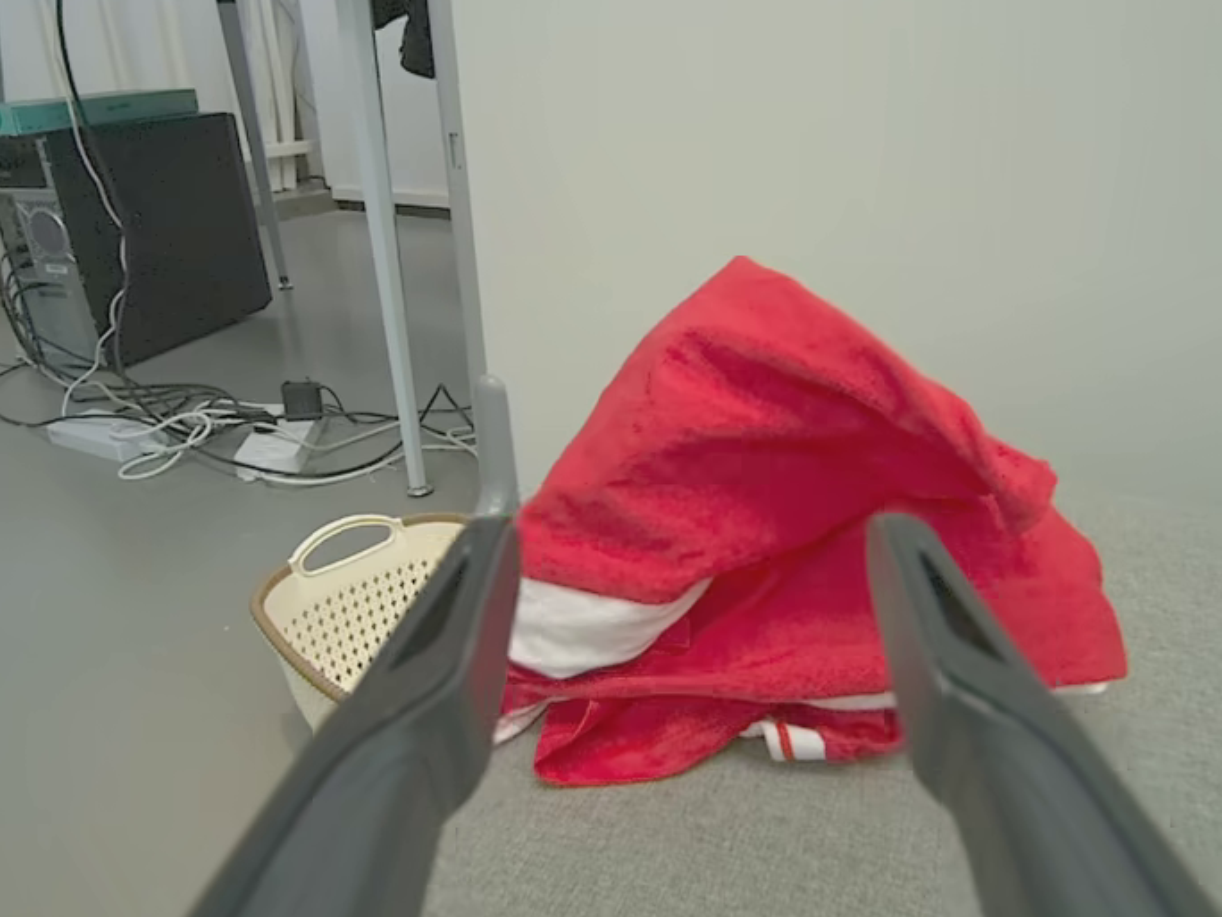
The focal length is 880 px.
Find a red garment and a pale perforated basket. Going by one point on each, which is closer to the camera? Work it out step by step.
Red garment: pixel (772, 429), depth ~ 25.6 cm
Pale perforated basket: pixel (327, 608), depth ~ 78.8 cm
Comparison: 25.6 < 78.8
Closer to the camera: red garment
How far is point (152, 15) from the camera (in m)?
2.317
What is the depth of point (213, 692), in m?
0.908
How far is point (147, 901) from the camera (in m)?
0.688
